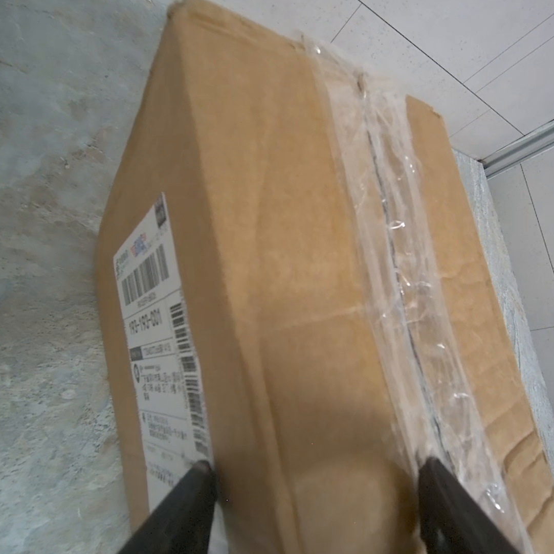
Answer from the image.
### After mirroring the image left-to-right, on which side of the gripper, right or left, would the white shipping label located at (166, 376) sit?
Right.

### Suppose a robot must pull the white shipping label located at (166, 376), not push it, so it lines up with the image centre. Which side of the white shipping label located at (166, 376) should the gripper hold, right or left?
Right.

